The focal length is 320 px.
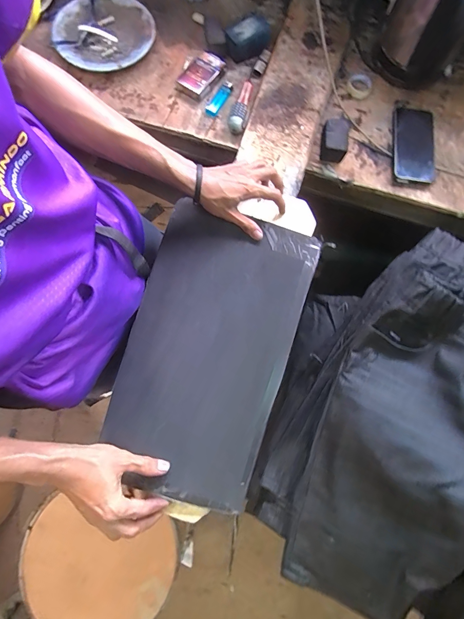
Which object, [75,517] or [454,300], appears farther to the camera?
[75,517]

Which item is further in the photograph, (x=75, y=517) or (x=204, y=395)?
(x=75, y=517)

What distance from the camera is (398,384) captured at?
0.507 meters

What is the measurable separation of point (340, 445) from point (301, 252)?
12.34 inches

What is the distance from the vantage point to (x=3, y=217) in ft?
0.798

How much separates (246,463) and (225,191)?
39.8 centimetres

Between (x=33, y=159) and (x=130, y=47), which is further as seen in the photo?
(x=130, y=47)

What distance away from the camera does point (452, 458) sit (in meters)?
0.447

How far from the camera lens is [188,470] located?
0.476 m

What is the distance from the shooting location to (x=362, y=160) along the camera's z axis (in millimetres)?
582

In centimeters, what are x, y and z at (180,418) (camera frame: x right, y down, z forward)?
(-7.4, 15.9, 49.9)

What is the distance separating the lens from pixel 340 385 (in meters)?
0.533

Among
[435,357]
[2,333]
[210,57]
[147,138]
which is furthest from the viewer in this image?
[210,57]

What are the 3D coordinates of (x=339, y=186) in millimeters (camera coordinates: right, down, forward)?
(207, -237, 598)

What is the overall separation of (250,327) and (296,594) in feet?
3.953

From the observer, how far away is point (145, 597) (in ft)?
2.698

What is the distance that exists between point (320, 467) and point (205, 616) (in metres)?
1.050

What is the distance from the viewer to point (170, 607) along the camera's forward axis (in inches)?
48.06

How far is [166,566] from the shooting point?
0.847 meters

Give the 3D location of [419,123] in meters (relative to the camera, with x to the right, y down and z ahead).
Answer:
(0.368, -0.363, 0.591)

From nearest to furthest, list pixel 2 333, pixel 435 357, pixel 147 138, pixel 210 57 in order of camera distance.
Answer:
1. pixel 2 333
2. pixel 147 138
3. pixel 435 357
4. pixel 210 57

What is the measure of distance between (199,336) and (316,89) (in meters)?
0.515

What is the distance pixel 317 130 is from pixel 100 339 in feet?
1.735
